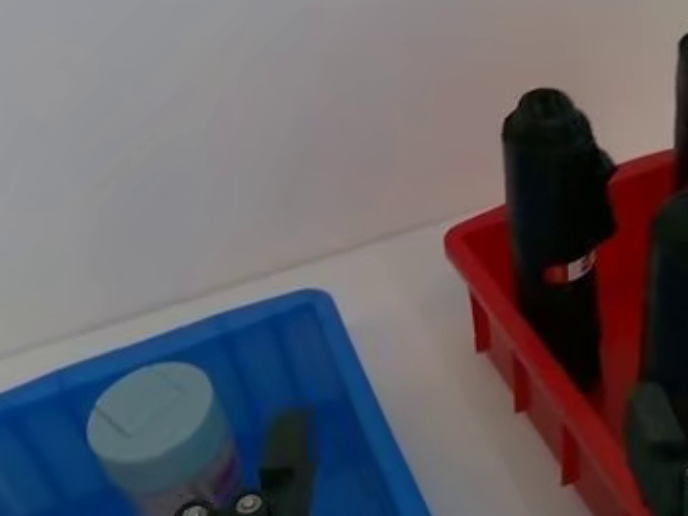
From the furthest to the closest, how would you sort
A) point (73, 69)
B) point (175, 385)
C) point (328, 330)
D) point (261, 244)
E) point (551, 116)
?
1. point (261, 244)
2. point (73, 69)
3. point (328, 330)
4. point (175, 385)
5. point (551, 116)

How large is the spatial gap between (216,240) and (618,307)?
0.24 m

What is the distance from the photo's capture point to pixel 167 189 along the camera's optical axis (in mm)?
451

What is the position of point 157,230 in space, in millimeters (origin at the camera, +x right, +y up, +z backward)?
(-107, 17, -465)

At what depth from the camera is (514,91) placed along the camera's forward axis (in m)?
0.48

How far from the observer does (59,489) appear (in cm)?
38.9

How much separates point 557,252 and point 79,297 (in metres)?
0.29

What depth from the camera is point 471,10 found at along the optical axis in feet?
1.43

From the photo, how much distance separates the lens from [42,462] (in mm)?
379

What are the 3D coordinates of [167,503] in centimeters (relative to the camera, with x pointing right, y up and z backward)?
(-6.5, -9.1, -31.1)

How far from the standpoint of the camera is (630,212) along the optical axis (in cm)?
41.9

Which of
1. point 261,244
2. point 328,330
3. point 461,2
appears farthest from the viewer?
point 261,244

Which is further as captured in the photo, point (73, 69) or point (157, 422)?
point (73, 69)

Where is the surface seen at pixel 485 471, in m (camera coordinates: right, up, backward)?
(0.067, -0.100, -0.371)

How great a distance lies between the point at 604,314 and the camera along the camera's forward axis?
42.1cm

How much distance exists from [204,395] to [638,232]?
0.26m

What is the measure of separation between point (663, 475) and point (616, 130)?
1.343 feet

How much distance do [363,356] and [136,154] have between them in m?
0.17

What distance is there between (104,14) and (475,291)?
0.742ft

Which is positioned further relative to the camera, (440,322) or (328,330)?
(440,322)

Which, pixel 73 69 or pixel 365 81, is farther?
pixel 365 81

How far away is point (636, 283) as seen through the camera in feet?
1.42

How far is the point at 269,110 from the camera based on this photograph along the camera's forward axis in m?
0.44
